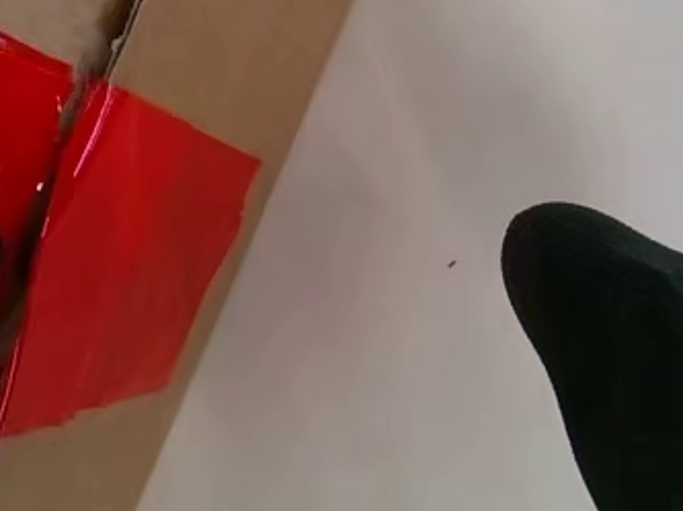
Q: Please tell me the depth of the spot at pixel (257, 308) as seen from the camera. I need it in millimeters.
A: ~154 mm
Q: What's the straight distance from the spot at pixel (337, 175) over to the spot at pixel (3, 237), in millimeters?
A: ~68 mm
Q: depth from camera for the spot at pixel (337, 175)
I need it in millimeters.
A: ~150 mm
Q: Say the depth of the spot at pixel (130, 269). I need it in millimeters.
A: ~119 mm
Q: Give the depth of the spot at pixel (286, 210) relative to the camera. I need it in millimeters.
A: ~153 mm
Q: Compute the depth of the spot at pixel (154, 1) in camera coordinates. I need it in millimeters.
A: ~103 mm
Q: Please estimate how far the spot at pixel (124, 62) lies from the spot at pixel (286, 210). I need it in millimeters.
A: ~56 mm
